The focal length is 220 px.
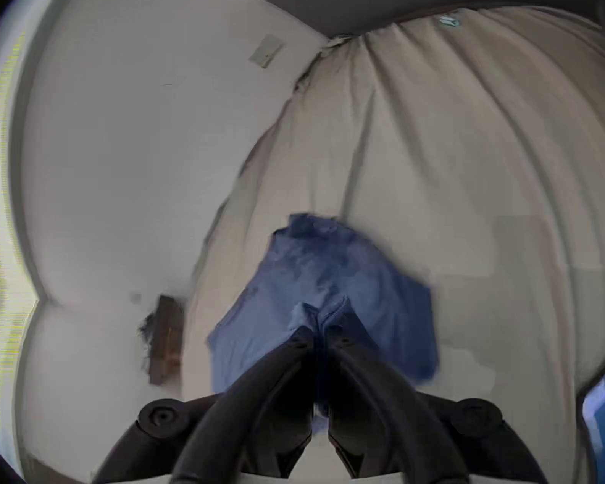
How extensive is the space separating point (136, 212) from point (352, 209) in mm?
1489

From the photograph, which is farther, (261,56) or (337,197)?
(261,56)

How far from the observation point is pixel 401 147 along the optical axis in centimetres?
25.5

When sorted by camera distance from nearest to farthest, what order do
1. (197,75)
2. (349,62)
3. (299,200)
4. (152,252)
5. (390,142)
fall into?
(390,142), (299,200), (349,62), (197,75), (152,252)

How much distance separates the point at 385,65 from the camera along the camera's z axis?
34.5 cm

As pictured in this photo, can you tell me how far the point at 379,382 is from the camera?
6.0cm

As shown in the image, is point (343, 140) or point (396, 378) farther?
point (343, 140)

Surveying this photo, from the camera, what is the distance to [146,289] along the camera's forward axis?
5.269 ft

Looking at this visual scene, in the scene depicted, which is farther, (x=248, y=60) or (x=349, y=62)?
(x=248, y=60)

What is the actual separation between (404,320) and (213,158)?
4.143 ft

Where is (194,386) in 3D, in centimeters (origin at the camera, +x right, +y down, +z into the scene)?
(-50.9, 66.3, 78.4)

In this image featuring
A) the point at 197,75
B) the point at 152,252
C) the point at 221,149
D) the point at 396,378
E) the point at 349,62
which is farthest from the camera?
the point at 152,252

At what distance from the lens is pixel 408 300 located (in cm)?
18.0

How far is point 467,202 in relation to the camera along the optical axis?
16.3 centimetres

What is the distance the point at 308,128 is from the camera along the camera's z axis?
0.569 meters

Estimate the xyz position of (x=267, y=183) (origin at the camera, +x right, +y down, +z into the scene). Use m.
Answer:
(-0.115, -0.192, 0.688)

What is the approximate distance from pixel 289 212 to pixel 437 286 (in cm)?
35.9

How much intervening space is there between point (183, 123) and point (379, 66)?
1.048m

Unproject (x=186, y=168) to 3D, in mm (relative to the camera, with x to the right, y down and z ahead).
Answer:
(-688, -425, 1126)

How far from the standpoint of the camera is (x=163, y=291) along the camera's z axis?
1.676 meters

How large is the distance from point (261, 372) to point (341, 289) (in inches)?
7.53

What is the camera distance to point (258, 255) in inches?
21.36

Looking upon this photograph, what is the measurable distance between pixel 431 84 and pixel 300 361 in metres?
0.374
